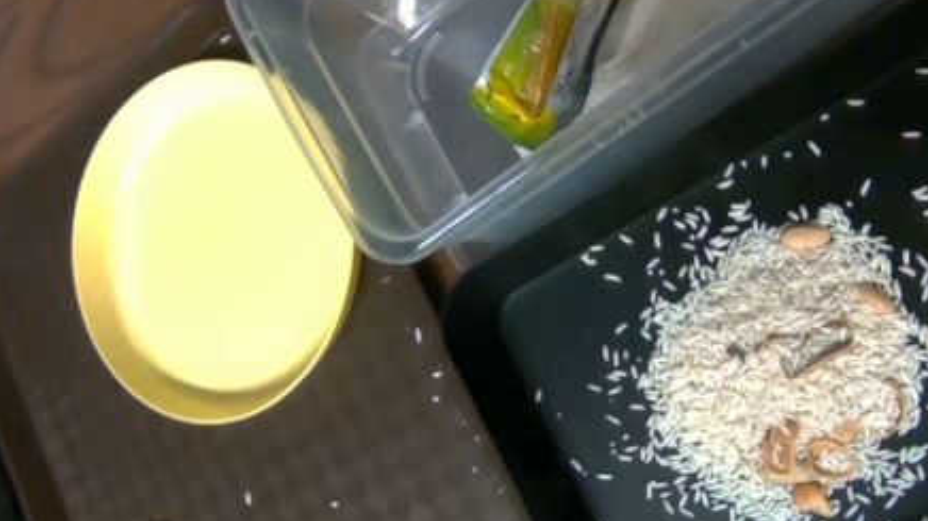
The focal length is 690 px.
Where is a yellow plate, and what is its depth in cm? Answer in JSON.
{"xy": [213, 243], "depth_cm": 37.1}
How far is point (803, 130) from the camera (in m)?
0.267
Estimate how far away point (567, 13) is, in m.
0.261
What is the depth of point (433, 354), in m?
0.328
